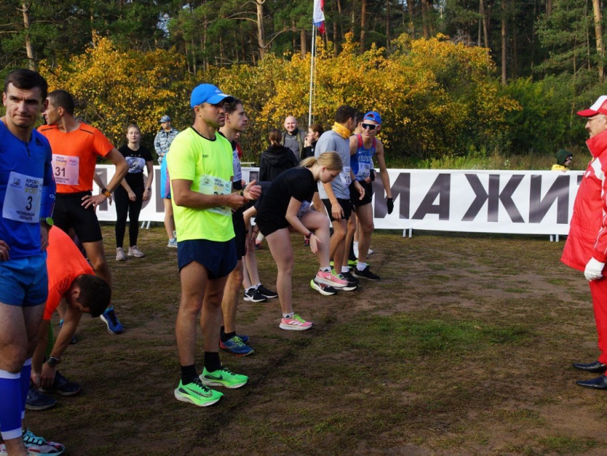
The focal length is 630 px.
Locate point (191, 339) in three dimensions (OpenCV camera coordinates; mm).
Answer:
(-763, 761, 4303)

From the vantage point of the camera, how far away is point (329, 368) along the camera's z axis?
16.6 feet

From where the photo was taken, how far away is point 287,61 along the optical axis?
85.8 ft

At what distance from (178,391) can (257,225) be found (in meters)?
2.26

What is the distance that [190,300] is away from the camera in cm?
423

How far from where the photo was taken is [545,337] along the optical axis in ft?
19.4

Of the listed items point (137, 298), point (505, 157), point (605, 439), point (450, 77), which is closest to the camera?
point (605, 439)

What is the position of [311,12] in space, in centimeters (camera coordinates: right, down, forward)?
(43, -1160, 3406)

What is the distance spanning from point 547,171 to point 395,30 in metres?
36.2

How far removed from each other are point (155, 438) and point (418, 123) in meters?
21.9

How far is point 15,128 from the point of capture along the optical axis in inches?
132

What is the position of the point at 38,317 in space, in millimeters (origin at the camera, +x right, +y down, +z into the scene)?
(-1464, 496, 3496)

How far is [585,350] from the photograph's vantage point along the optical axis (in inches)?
217

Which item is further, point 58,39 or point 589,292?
point 58,39

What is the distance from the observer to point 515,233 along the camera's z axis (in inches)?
482

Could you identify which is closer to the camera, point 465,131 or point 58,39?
point 465,131

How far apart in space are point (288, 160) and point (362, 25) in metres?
29.1

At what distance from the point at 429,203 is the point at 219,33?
97.6ft

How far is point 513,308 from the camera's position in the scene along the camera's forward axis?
23.0 feet

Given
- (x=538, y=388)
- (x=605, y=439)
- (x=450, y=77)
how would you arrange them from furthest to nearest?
(x=450, y=77) → (x=538, y=388) → (x=605, y=439)

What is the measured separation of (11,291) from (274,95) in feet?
76.4

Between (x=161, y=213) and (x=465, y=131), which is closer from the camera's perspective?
(x=161, y=213)

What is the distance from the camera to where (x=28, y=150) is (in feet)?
11.2
